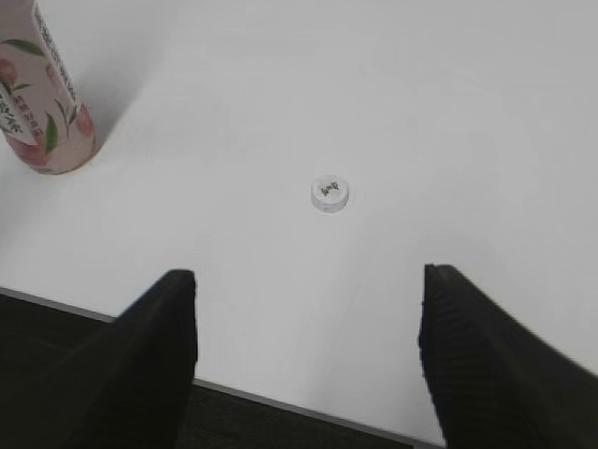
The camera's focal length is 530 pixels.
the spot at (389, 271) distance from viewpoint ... 15.5 inches
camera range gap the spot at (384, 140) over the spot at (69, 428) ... 15.7 inches
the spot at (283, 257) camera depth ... 15.8 inches
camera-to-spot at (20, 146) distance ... 16.4 inches
